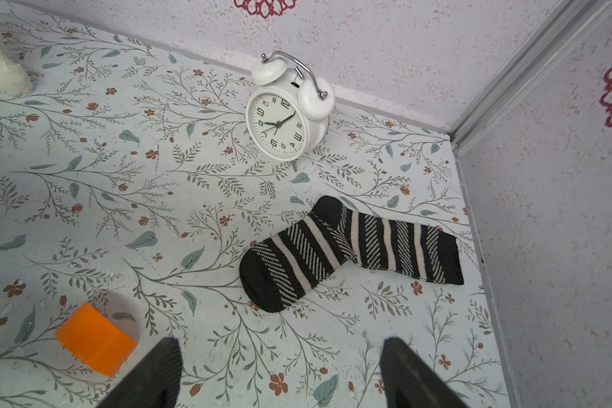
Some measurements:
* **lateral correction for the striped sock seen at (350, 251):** right
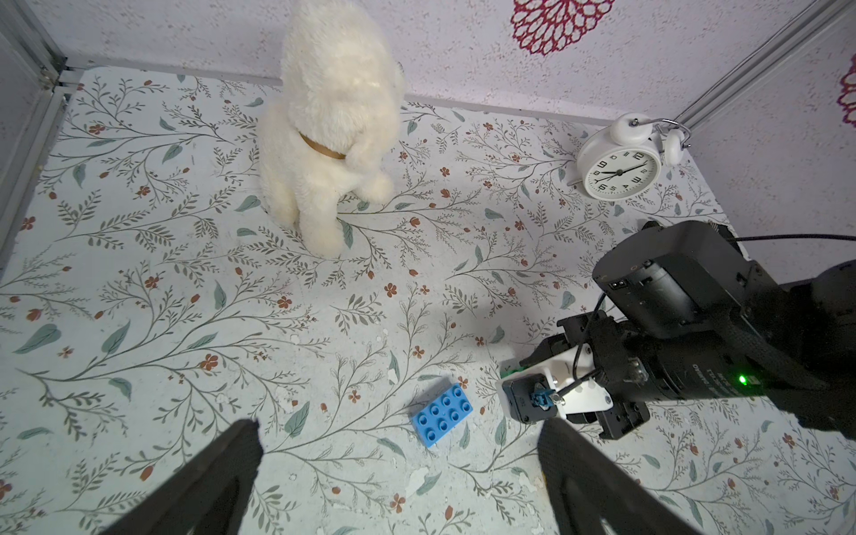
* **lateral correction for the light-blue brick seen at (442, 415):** right
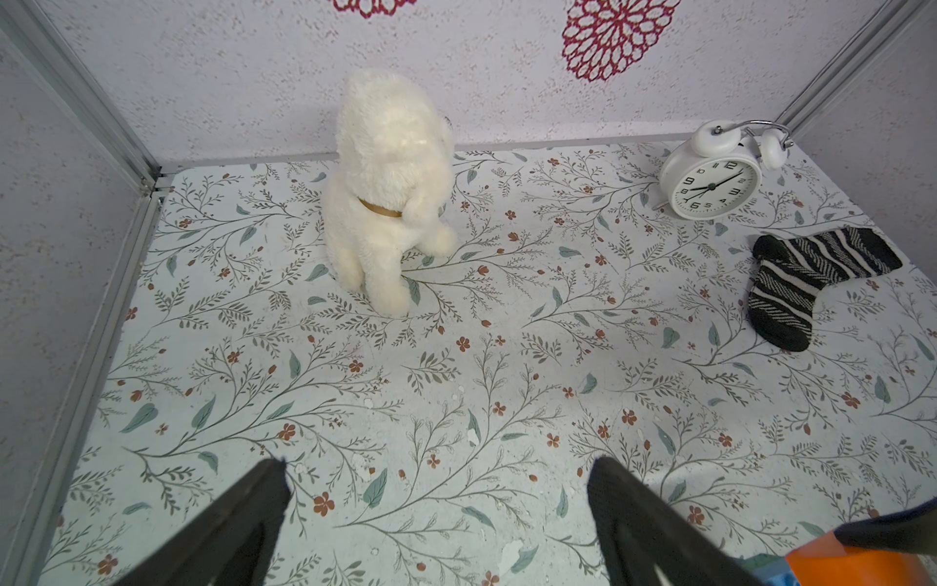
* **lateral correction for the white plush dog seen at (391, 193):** left
